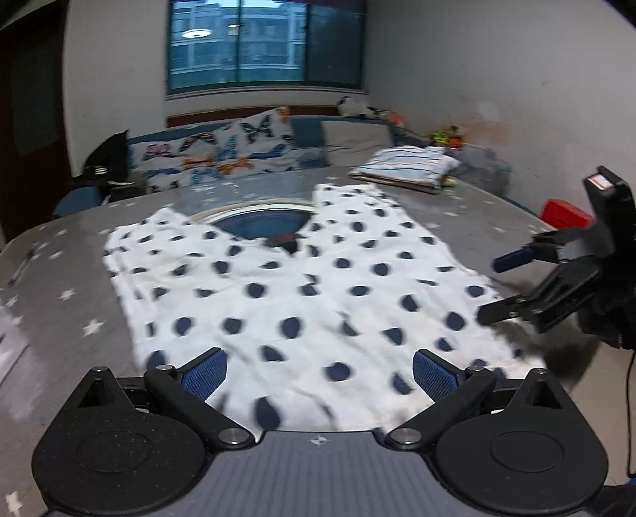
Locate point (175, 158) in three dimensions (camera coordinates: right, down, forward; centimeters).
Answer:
(-95.8, -77.9, 164.4)

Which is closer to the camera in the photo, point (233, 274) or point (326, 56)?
point (233, 274)

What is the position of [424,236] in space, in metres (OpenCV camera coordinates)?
(0.146, -0.060, 0.400)

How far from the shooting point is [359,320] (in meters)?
0.246

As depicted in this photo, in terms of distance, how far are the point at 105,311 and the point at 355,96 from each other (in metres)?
3.257

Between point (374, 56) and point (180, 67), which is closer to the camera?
point (180, 67)

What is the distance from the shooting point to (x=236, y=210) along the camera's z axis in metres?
0.472

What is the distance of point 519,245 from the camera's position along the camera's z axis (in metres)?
0.426

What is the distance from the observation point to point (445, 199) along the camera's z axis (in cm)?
58.4

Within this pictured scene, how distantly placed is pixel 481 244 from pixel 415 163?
311mm

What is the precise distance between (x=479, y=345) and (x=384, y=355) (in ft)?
0.278

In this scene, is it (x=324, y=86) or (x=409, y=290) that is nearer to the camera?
(x=409, y=290)

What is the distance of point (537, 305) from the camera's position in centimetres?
19.6

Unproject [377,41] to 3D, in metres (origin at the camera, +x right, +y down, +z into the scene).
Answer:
(0.586, -2.490, 2.320)

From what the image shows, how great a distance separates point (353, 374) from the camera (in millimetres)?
196

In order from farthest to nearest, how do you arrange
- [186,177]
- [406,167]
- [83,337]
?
[186,177] > [406,167] > [83,337]

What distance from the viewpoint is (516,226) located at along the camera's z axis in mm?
499

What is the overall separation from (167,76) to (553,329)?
10.260 feet

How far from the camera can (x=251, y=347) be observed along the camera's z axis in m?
0.212

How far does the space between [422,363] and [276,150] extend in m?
2.055

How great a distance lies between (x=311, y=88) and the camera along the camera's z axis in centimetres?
248.1

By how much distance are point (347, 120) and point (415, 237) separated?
2.106 metres

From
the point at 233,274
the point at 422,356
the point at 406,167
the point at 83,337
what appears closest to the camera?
the point at 422,356
